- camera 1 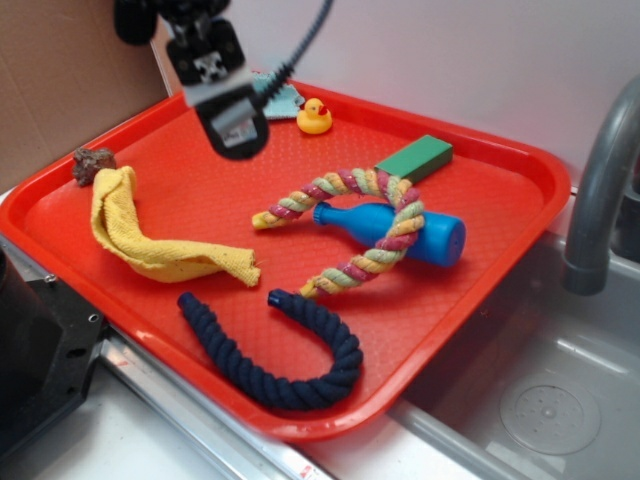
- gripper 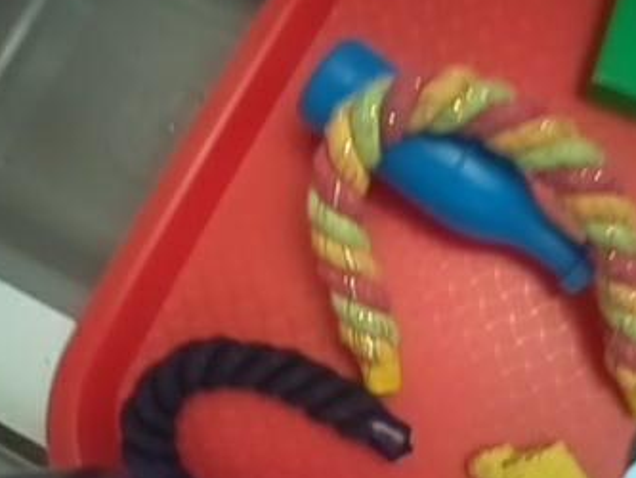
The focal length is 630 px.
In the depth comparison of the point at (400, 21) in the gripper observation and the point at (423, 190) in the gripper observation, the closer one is the point at (423, 190) in the gripper observation.
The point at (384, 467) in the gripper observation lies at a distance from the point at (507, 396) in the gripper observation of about 0.046 metres.
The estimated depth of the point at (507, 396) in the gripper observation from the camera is 0.200 metres.
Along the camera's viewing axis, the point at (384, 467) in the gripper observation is 0.200 metres out.
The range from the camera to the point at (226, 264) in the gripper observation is 0.221 metres.
